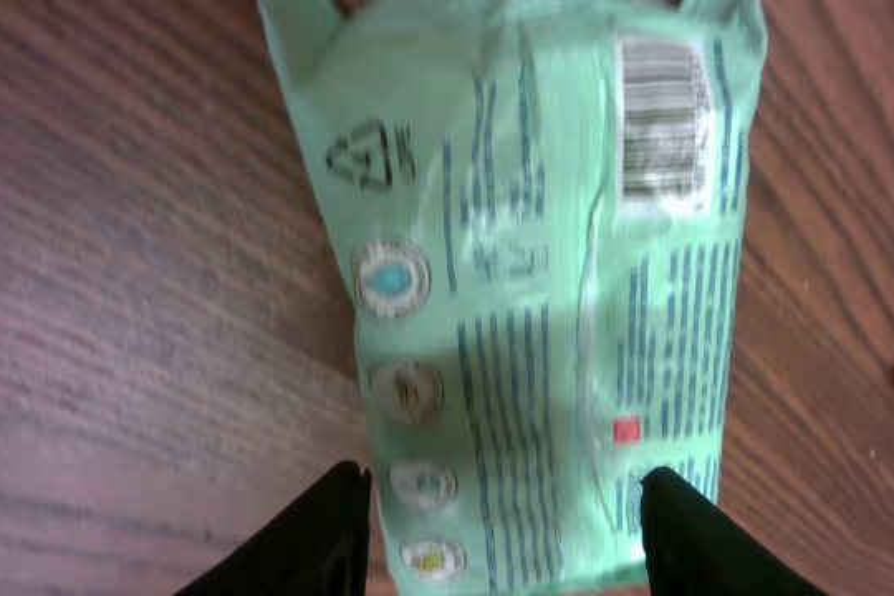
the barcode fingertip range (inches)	3
